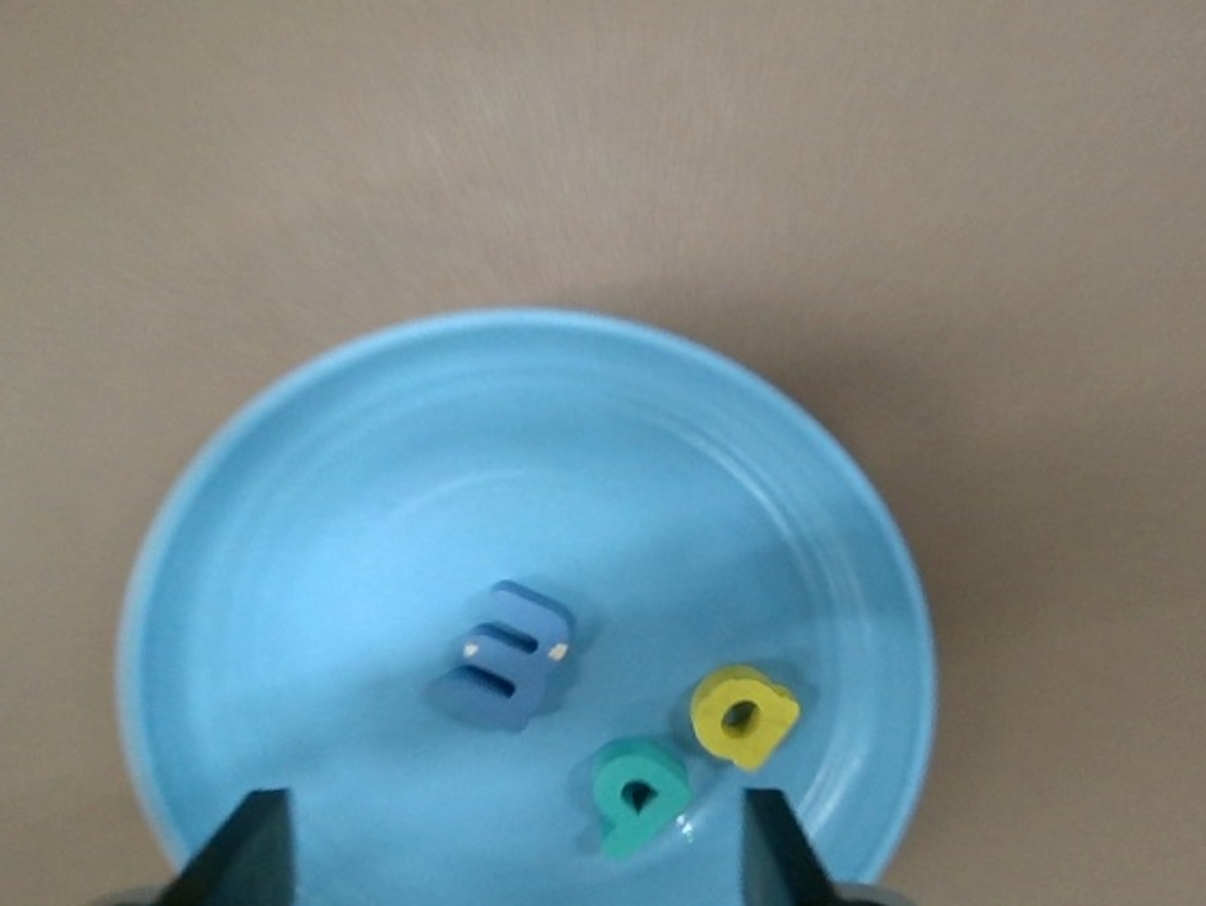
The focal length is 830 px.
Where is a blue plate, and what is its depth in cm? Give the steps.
Location: (524, 383)
Edges: (119, 656), (934, 656)
Size in the image = 934 − 119 = 815 px
Physical size ≈ 19.5 cm
Depth = focal length × physical size / size in the image = 830 × 19.5 / 815 = 19.9 cm
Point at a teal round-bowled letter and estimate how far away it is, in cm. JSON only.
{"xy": [640, 793], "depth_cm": 22.7}
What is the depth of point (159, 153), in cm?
20.0
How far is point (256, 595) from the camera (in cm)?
21.3
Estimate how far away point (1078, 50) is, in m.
0.19
